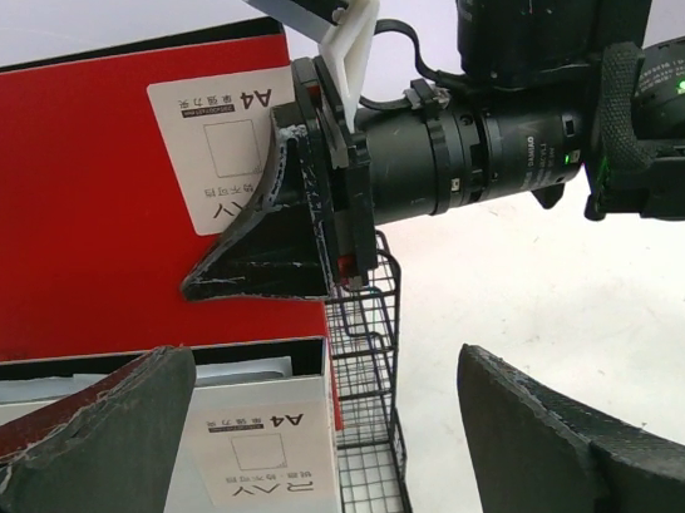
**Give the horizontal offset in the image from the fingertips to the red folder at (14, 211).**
Left 0.147 m.

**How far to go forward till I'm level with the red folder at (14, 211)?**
0.105 m.

